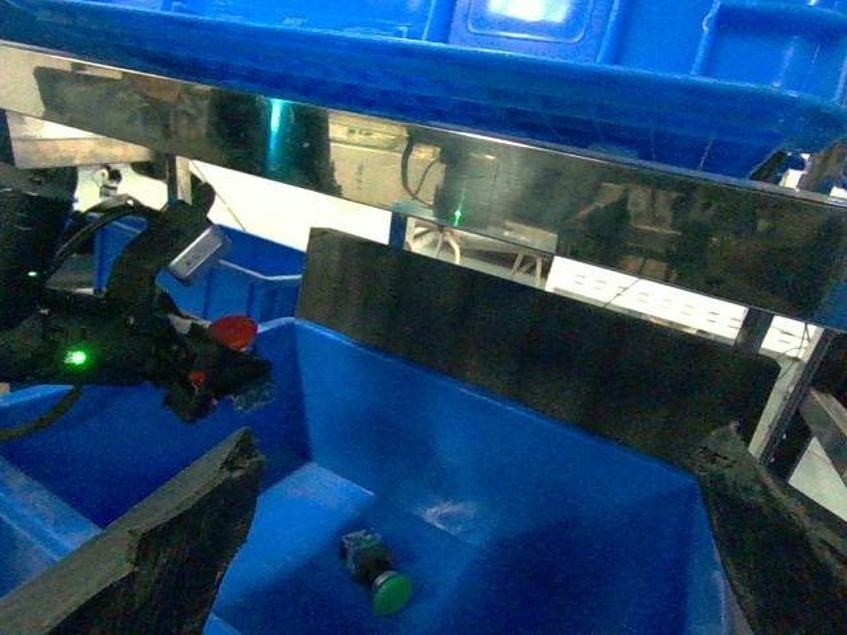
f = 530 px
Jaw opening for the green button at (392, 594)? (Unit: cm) 3.7 cm
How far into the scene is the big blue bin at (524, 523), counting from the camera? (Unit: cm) 52.2 cm
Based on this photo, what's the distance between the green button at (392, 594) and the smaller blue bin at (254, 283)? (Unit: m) 0.568 m
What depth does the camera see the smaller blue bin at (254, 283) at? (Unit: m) 0.861 m
